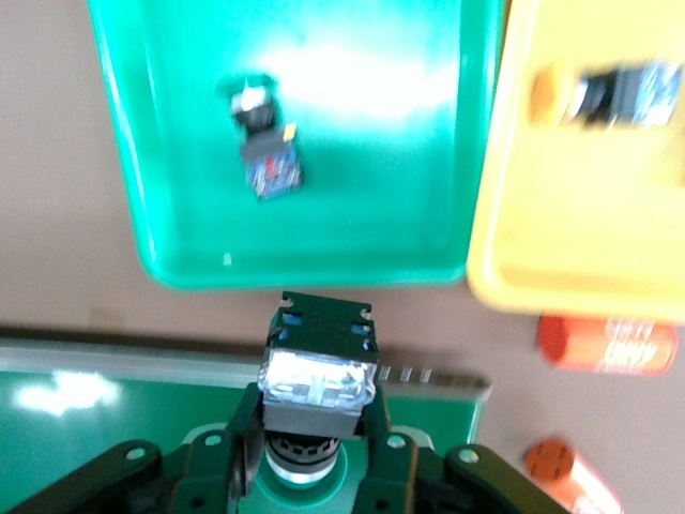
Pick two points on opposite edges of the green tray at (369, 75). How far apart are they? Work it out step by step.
Physical span ≈ 24.5 cm
Edges: (118, 144), (485, 144)
Apparent span = 485 - 118 = 367 px
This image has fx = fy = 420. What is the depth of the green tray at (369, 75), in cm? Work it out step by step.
Distance from the camera = focal length × physical span / apparent span = 420 × 24.5 / 367 = 28.0 cm
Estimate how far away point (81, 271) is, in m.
0.332
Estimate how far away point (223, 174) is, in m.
0.304
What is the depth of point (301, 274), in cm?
30.8
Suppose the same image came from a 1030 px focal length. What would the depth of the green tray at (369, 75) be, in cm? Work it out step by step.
Distance from the camera = focal length × physical span / apparent span = 1030 × 24.5 / 367 = 68.8 cm
